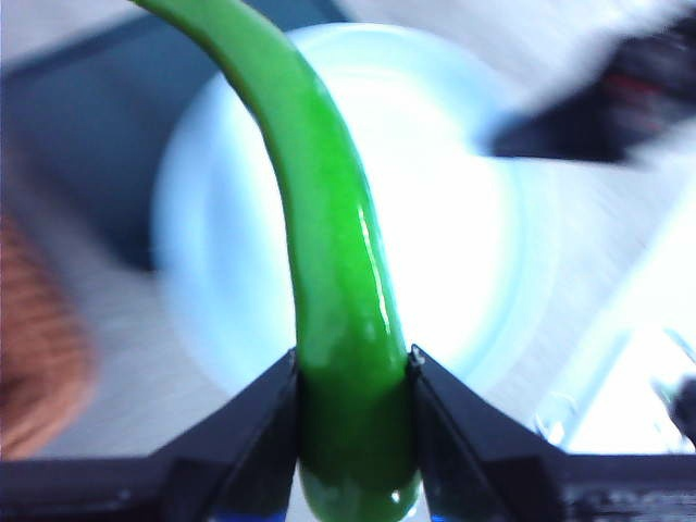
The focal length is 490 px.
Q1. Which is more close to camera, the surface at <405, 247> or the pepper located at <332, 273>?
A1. The pepper located at <332, 273>

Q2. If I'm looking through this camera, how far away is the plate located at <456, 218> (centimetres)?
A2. 40.4 centimetres

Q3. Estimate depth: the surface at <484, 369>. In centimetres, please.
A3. 38.3 centimetres

